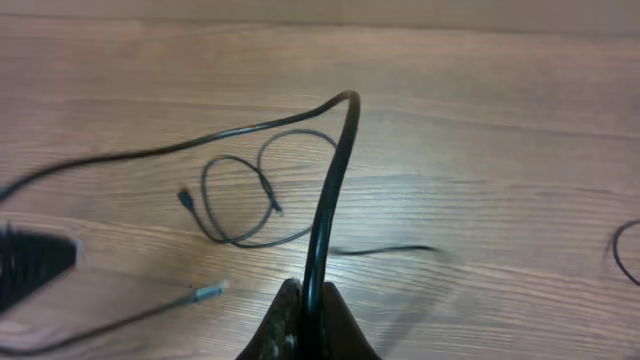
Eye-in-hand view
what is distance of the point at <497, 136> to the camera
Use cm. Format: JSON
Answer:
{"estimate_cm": 48}
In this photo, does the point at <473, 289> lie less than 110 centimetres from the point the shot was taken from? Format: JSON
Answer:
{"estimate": true}
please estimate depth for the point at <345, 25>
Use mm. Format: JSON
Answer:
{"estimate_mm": 556}
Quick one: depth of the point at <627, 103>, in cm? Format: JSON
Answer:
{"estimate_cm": 48}
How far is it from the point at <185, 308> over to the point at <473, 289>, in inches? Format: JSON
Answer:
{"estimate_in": 16}
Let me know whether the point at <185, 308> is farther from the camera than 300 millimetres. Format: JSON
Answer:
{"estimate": true}
